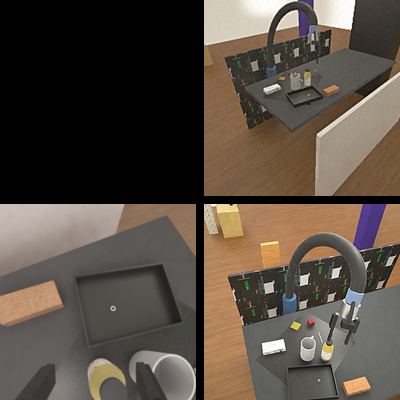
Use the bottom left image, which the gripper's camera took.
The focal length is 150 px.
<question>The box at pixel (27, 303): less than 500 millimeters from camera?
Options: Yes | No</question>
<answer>Yes</answer>
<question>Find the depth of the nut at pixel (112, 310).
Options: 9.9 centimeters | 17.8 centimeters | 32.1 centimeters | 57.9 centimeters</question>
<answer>32.1 centimeters</answer>
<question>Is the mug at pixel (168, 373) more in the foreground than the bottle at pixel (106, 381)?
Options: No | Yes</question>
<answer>No</answer>
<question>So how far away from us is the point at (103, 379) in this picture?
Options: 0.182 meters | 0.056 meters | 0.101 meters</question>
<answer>0.182 meters</answer>
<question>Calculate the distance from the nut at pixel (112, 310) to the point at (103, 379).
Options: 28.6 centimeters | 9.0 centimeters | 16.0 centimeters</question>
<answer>16.0 centimeters</answer>
